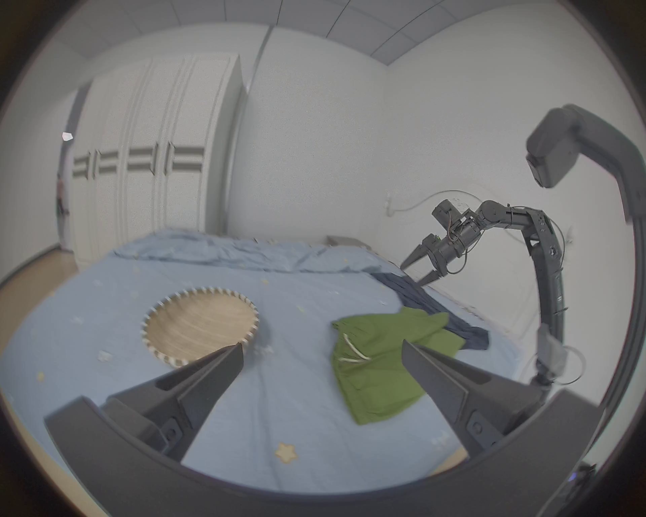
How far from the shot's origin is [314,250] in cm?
109.0

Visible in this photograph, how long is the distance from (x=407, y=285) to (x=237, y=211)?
1.683m

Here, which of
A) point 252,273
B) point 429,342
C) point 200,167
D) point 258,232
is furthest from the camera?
point 258,232

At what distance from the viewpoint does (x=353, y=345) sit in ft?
1.321

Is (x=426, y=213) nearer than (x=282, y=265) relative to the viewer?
No

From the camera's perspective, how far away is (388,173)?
156.6 centimetres

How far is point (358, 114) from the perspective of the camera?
1647 millimetres

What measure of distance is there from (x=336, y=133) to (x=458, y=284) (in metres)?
1.855

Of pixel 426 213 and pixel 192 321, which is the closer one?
pixel 192 321

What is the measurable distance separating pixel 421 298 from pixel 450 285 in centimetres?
29.9

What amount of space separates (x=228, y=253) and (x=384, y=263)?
109.0cm

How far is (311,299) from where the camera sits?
2.228 feet

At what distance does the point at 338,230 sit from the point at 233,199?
123.0 centimetres

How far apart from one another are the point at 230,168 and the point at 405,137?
1.691 metres

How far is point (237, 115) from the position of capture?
4.272 feet

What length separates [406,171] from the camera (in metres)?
1.332

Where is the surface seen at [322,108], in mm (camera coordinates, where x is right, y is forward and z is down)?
(2, 1526, -1623)

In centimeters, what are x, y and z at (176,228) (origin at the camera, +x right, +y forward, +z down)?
(-108.1, 105.0, -22.4)

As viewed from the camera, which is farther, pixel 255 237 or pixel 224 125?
pixel 255 237

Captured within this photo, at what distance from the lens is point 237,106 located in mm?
1265

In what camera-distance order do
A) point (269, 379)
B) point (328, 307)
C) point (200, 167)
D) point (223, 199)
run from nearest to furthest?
point (269, 379)
point (328, 307)
point (200, 167)
point (223, 199)

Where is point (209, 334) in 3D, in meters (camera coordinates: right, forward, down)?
(-0.297, 0.385, 0.198)

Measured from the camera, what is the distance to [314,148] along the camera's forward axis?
1.676 meters
